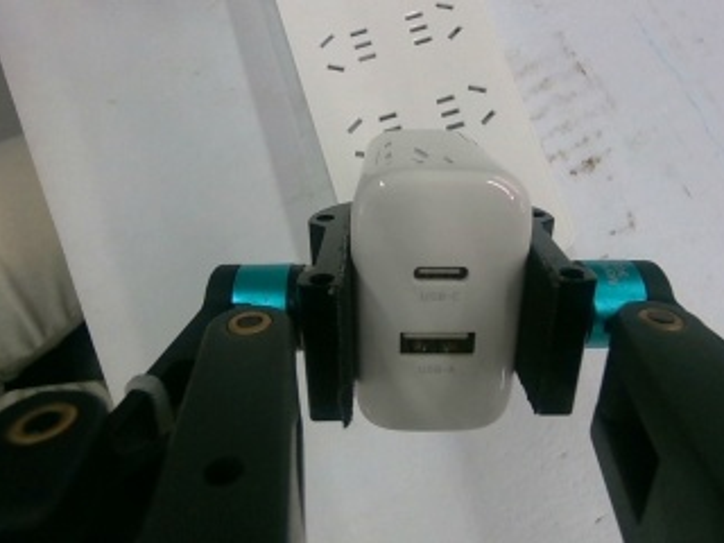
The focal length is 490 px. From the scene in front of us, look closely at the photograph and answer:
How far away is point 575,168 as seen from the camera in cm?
22.5

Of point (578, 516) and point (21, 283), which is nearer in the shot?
point (578, 516)

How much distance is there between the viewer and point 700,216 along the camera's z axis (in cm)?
21.7

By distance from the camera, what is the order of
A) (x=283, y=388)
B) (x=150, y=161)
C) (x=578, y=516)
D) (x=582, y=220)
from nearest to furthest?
(x=283, y=388), (x=578, y=516), (x=582, y=220), (x=150, y=161)

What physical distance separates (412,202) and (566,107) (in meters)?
0.185

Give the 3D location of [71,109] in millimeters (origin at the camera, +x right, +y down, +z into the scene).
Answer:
(-143, -80, 249)

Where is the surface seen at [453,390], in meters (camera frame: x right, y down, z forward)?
(0.018, 0.023, 0.096)

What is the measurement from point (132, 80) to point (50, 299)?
0.223 meters

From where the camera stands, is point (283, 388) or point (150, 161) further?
point (150, 161)

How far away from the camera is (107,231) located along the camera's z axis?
23.6cm

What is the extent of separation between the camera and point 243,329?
0.074 m

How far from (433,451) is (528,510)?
45mm

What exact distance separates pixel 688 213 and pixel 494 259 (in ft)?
0.603

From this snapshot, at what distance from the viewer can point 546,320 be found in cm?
8.1

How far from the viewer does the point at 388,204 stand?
0.085 meters

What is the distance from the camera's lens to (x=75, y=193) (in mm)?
240

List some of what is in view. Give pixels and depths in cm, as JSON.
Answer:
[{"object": "white USB charger", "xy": [440, 302], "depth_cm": 8.9}]

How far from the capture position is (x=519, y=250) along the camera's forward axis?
0.087m
